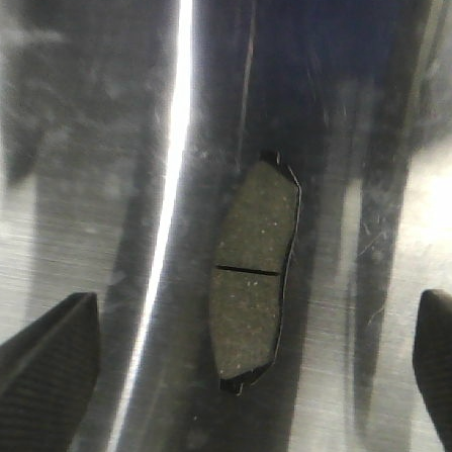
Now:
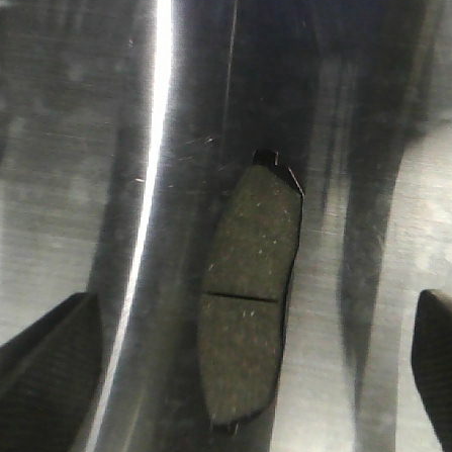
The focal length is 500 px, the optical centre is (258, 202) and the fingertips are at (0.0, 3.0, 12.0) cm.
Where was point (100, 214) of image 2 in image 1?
[128, 205]
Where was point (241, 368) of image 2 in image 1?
[245, 330]
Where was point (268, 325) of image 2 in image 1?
[269, 293]
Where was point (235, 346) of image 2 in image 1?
[240, 311]
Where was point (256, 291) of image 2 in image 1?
[259, 265]
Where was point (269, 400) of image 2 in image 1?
[270, 359]
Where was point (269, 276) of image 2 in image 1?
[270, 252]
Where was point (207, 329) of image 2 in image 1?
[217, 296]
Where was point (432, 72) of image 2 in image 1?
[431, 93]
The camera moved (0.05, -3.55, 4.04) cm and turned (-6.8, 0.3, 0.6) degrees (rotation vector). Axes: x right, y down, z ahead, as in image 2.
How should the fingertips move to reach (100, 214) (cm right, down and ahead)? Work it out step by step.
In image 1: (128, 205)
Lens distortion: small
With the camera's turn undone = (128, 205) rotated by (6.8, -0.3, -0.6) degrees = (124, 147)
Parallax in y = 147 - 214 = -67 px
Pixels from centre = 147 - 202 = -55 px
Depth = (focal length * move down - pixels from centre * move ahead) / parallax = (500 * (-3.55) - (-55) * 4.04) / (-67) = (-1775 - (-222.2)) / (-67) = -1552.8 / (-67) = 23.2 cm
Right of the camera = (x - centre x) * depth / focal length = (100 - 258) * 23.2 / 500 = -7.3 cm
Down from the camera = (y - centre y) * depth / focal length = (214 - 202) * 23.2 / 500 = 0.6 cm
From the fingertips = (right, down, depth) - fingertips = (-7.3, 0.6, 23.2) - (0.0, 3.0, 12.0) = (-7.3, -2.4, 11.2) cm
Is that point where the fingertips would close? no
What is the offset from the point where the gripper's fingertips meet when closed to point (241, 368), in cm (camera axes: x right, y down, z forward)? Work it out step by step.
In image 1: (245, 330)
Lens distortion: small
With the camera's turn undone = (245, 330) rotated by (6.8, -0.3, -0.6) degrees = (244, 269)
Parallax in y = 269 - 368 = -99 px
Pixels from centre = 269 - 202 = 67 px
Depth = (focal length * move down - pixels from centre * move ahead) / parallax = (500 * (-3.55) - 67 * 4.04) / (-99) = (-1775 - 270.68) / (-99) = -2045.68 / (-99) = 20.7 cm
Right of the camera = (x - centre x) * depth / focal length = (241 - 258) * 20.7 / 500 = -0.7 cm
Down from the camera = (y - centre y) * depth / focal length = (368 - 202) * 20.7 / 500 = 6.9 cm
From the fingertips = (right, down, depth) - fingertips = (-0.7, 6.9, 20.7) - (0.0, 3.0, 12.0) = (-0.7, 3.9, 8.7) cm
Is that point where the fingertips would close? no
